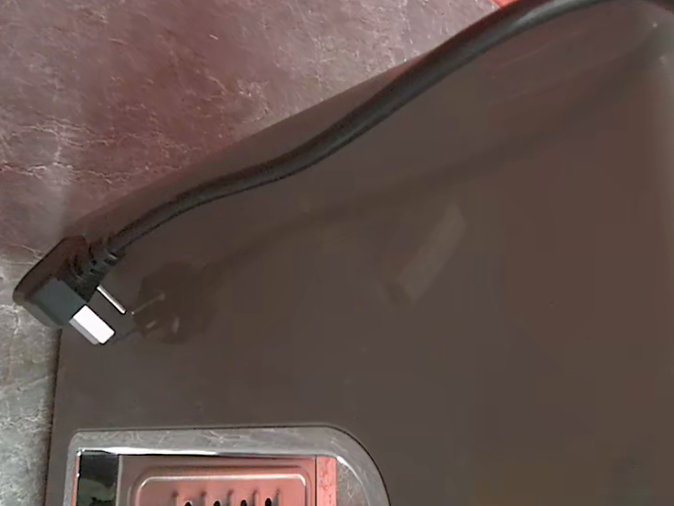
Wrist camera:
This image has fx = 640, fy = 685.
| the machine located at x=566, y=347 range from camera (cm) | 14 |
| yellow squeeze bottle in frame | no |
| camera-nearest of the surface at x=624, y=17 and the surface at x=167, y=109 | surface at x=624, y=17 |
